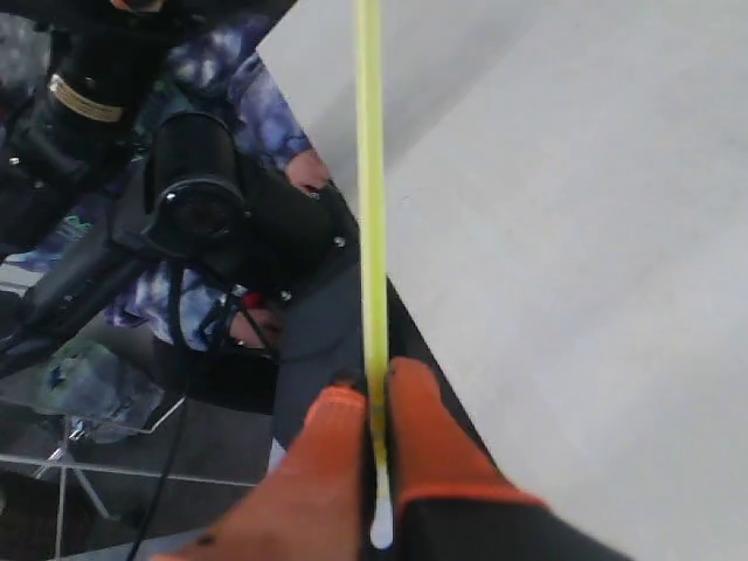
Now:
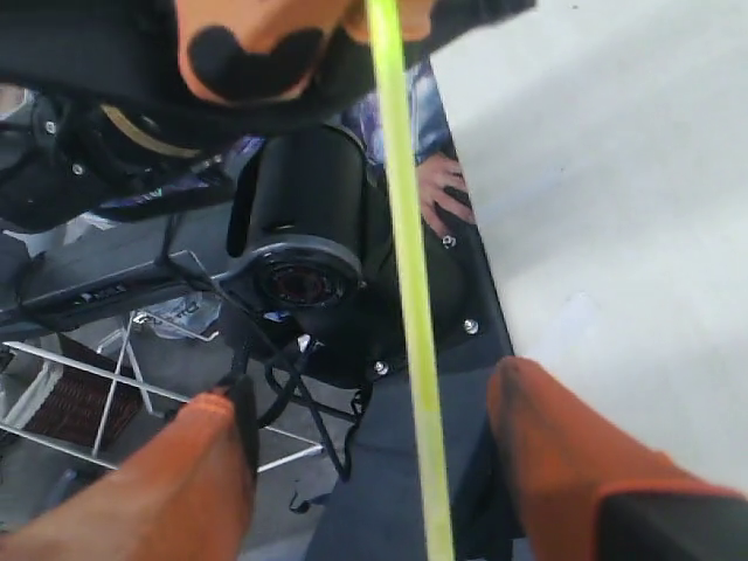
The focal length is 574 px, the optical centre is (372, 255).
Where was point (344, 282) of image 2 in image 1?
[233, 211]
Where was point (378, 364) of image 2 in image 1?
[282, 293]
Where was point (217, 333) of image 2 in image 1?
[159, 423]
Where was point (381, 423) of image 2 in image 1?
[294, 336]
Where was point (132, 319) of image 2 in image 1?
[68, 437]
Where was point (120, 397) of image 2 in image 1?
[72, 512]
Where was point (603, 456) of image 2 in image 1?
on the gripper
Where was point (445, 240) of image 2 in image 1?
[311, 195]
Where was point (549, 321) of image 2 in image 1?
[391, 225]
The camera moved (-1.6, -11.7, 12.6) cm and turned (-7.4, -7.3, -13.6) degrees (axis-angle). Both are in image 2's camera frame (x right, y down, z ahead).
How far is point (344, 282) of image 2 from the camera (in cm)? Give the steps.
Match in image 1: (233, 211)
Lens distortion: small
With the camera's turn undone = (233, 211) rotated by (7.4, 7.3, 13.6) degrees = (329, 114)
Shift in y = 114 - 282 = -168 px
Pixels from centre = 114 - 255 = -141 px
Depth = (focal length · move down - pixels from centre · move ahead) / shift = (574 · (-11.7) - (-141) · 12.6) / (-168) = (-6715.8 - (-1776.6)) / (-168) = -4939.2 / (-168) = 29.4 cm
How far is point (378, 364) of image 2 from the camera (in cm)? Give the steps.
Match in image 1: (282, 293)
Lens distortion: small
With the camera's turn undone = (282, 293) rotated by (7.4, 7.3, 13.6) degrees = (358, 206)
Shift in y = 206 - 364 = -158 px
Pixels from centre = 206 - 255 = -49 px
Depth = (focal length · move down - pixels from centre · move ahead) / shift = (574 · (-11.7) - (-49) · 12.6) / (-158) = (-6715.8 - (-617.4)) / (-158) = -6098.4 / (-158) = 38.6 cm
